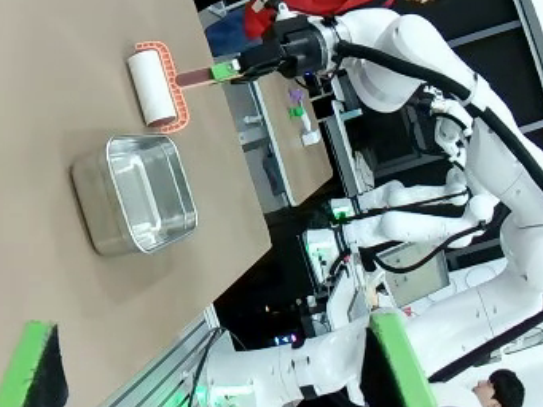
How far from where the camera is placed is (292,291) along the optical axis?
206.0 cm

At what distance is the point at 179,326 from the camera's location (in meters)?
0.715

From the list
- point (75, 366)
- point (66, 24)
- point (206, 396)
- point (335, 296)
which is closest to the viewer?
point (75, 366)

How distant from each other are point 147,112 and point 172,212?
149 mm

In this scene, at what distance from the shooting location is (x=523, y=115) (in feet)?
13.683

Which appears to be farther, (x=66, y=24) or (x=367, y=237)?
(x=367, y=237)

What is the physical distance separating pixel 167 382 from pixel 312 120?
83.15 inches

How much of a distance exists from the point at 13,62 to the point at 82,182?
0.141 meters

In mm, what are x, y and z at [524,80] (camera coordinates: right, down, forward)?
(1967, -918, 4109)

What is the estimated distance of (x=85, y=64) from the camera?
665 millimetres

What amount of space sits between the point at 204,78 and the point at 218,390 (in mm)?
569

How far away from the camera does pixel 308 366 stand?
101.4cm

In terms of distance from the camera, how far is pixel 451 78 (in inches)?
31.03

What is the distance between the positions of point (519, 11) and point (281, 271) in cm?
312.9

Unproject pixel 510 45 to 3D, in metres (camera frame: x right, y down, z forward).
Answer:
(1.856, -1.181, 4.082)

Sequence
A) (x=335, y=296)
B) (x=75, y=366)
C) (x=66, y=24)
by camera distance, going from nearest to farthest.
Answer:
1. (x=75, y=366)
2. (x=66, y=24)
3. (x=335, y=296)

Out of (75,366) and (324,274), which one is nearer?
(75,366)

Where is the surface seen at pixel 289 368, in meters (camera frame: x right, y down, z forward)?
(0.036, 0.298, 1.023)

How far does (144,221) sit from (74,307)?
0.653 ft

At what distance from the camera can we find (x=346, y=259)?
2.275 m

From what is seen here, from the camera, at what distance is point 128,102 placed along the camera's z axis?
0.750 meters

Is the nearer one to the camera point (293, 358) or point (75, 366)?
point (75, 366)

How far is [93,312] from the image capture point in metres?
0.547
